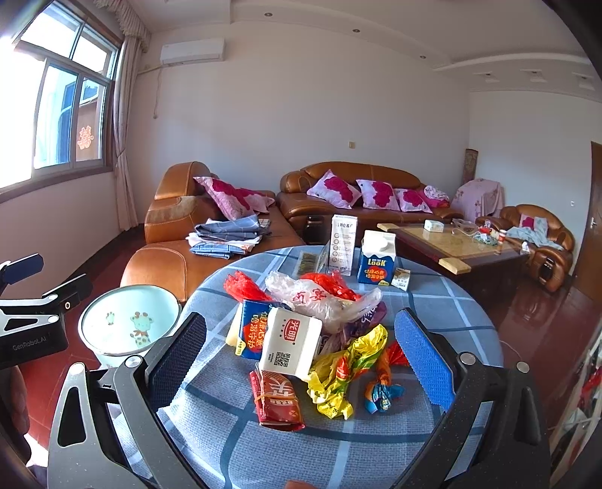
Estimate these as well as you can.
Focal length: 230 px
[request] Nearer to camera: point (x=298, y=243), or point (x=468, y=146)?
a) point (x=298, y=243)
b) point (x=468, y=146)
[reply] a
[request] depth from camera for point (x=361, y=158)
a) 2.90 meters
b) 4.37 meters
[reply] a
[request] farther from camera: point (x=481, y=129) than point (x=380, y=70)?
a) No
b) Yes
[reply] b
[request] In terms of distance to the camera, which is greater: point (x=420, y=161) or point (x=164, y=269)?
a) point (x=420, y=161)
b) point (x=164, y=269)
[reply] a
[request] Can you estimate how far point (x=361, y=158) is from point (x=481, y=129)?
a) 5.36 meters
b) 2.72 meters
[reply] b
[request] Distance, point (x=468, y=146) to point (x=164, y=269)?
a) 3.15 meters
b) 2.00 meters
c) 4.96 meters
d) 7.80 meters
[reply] c
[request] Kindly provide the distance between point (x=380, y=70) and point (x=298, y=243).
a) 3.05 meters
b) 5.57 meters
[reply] a
